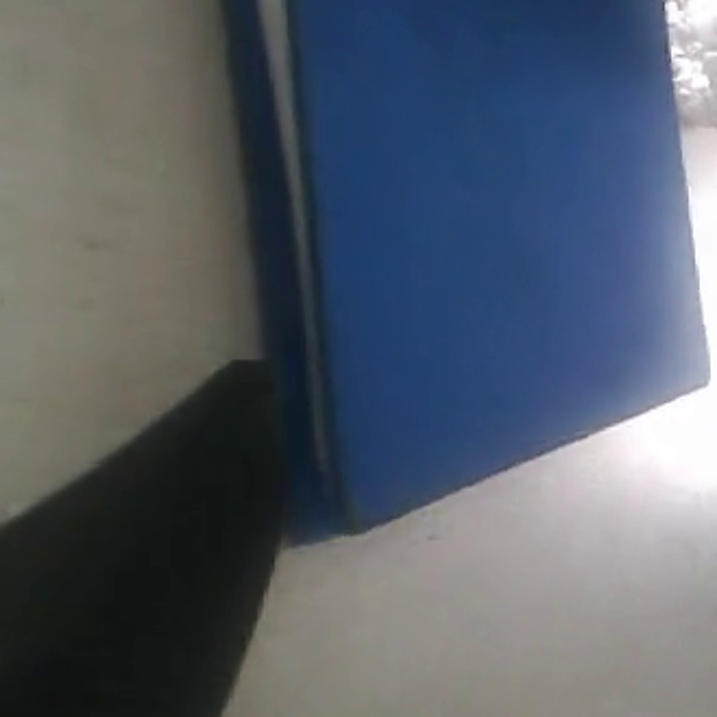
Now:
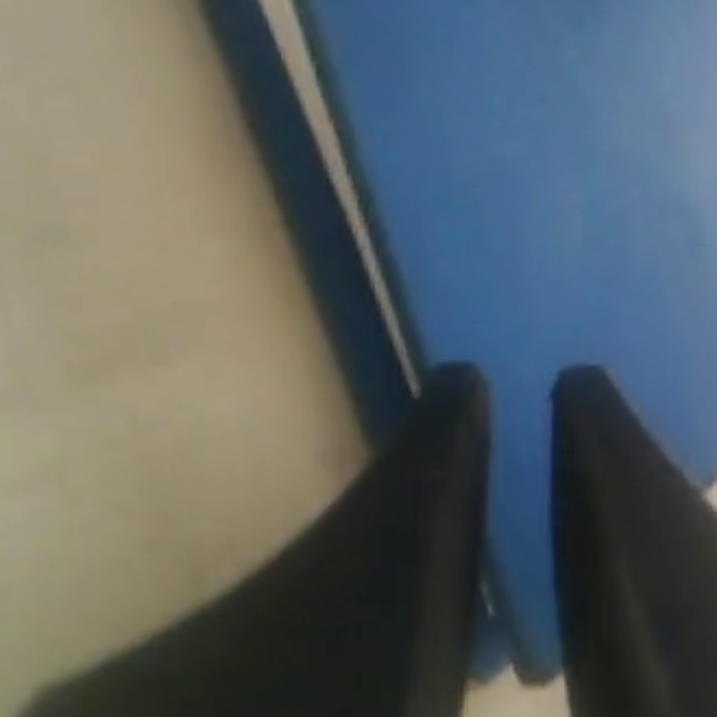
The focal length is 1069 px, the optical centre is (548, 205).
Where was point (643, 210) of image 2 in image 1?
[543, 221]
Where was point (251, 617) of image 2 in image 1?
on the gripper
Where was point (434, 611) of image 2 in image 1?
on the gripper
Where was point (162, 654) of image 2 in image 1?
on the gripper
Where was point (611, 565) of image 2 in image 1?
on the gripper
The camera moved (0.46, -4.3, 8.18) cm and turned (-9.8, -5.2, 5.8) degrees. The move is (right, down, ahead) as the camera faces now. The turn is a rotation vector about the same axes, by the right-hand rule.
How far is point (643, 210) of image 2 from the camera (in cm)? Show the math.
In image 1: (543, 221)
Lens distortion: small
With the camera's turn undone = (543, 221) rotated by (9.8, 5.2, -5.8) degrees = (633, 32)
Parallax in y = 32 - 210 = -178 px
Pixels from centre = 32 - 205 = -173 px
Depth = (focal length × move down - pixels from centre × move ahead) / parallax = (1069 × (-4.3) - (-173) × 8.18) / (-178) = (-4596.7 - (-1415.14)) / (-178) = -3181.56 / (-178) = 17.9 cm
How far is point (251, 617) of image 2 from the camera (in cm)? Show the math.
In image 1: it moves with the camera, so can't triangulate
Depth by eye ≈ 6.6 cm
